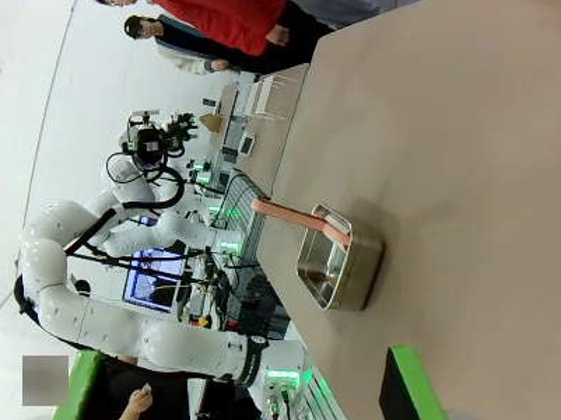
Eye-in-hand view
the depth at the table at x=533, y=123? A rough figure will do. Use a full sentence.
The camera sees the table at x=533, y=123 at a depth of 44 centimeters.
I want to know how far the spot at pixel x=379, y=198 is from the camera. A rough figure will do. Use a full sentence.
The distance between the lens and the spot at pixel x=379, y=198 is 72 centimeters.
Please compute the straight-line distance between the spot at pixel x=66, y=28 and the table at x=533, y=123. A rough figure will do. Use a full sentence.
The direct distance between the spot at pixel x=66, y=28 and the table at x=533, y=123 works out to 432 centimeters.
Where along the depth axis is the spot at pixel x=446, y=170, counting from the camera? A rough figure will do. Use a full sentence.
The spot at pixel x=446, y=170 is at a depth of 57 centimeters.
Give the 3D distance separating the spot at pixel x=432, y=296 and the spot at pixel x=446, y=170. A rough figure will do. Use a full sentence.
The 3D distance between the spot at pixel x=432, y=296 and the spot at pixel x=446, y=170 comes to 15 centimeters.
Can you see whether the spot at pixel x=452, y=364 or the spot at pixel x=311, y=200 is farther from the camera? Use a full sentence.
In terms of distance to the camera, between the spot at pixel x=452, y=364 and the spot at pixel x=311, y=200 the larger belongs to the spot at pixel x=311, y=200.
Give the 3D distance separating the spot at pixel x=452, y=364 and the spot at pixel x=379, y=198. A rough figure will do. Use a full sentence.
The Euclidean distance from the spot at pixel x=452, y=364 to the spot at pixel x=379, y=198 measures 31 centimeters.
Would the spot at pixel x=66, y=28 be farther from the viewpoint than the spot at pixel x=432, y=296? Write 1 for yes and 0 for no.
1
